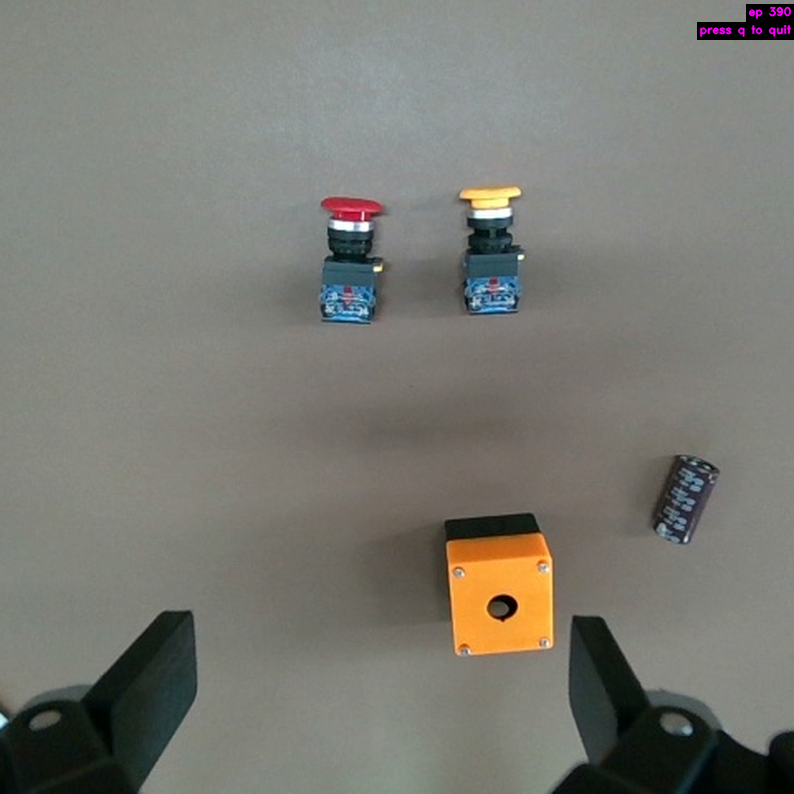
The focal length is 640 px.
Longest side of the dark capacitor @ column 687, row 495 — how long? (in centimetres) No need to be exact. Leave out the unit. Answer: 7
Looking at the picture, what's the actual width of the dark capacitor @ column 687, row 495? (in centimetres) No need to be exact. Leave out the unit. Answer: 3
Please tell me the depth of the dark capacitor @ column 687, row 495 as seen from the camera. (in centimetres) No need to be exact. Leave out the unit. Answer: 47
